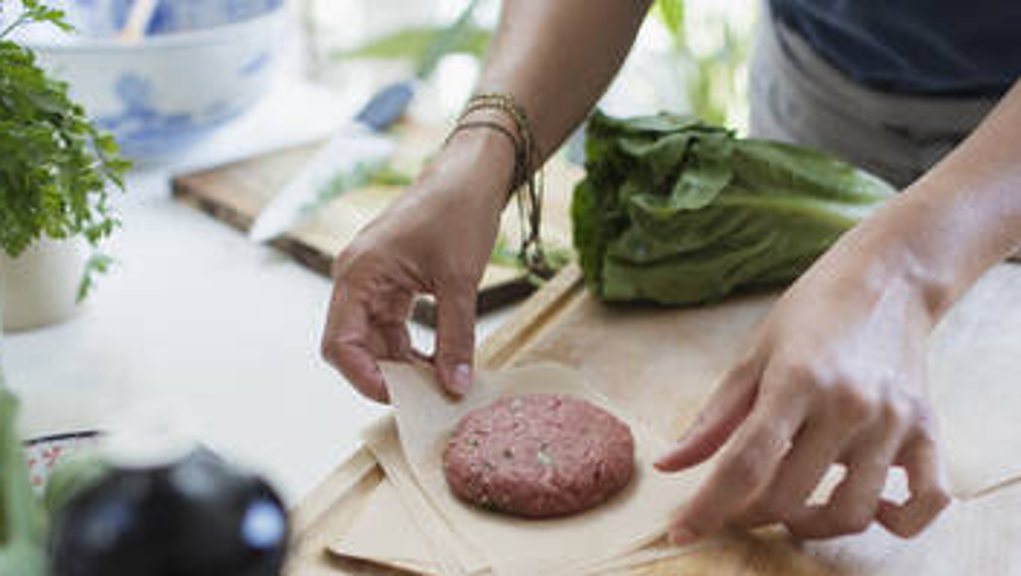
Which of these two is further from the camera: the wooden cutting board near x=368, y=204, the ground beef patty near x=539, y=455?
The wooden cutting board.

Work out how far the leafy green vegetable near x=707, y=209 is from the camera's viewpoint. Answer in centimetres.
Approximately 127.0 cm.

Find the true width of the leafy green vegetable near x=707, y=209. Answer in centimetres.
Approximately 11.8 cm.

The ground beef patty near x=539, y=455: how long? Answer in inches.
Approximately 4.0 in.

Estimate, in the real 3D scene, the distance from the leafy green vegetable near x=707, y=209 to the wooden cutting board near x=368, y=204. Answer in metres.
Approximately 0.290 m.

